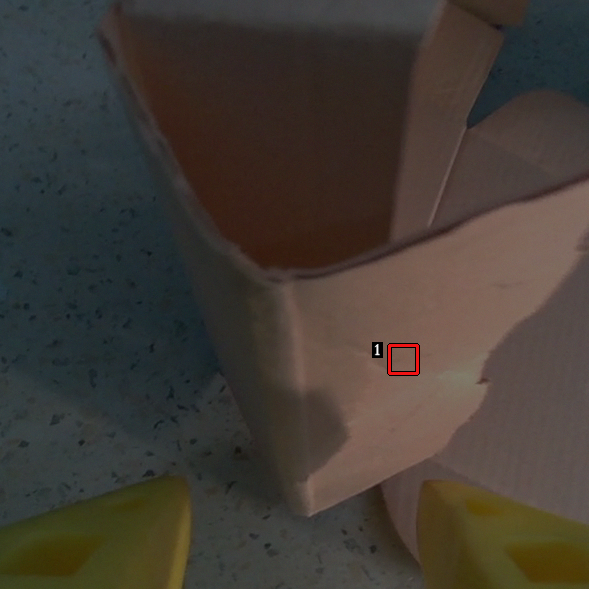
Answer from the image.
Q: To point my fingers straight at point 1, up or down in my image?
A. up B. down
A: A
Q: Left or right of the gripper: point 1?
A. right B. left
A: A
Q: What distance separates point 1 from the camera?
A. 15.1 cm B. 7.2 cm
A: B
